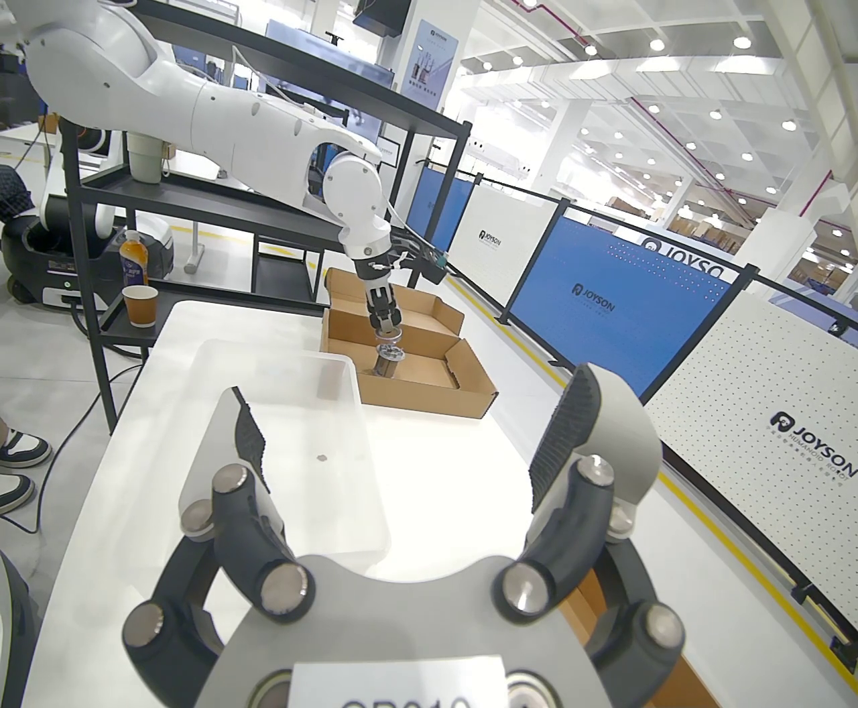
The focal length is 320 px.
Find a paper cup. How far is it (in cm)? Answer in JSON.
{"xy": [141, 298], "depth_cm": 80.1}
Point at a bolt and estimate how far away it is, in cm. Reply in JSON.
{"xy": [144, 623], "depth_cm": 5.6}
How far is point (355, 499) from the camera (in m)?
0.351
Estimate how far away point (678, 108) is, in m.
3.443
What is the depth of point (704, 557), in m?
1.224
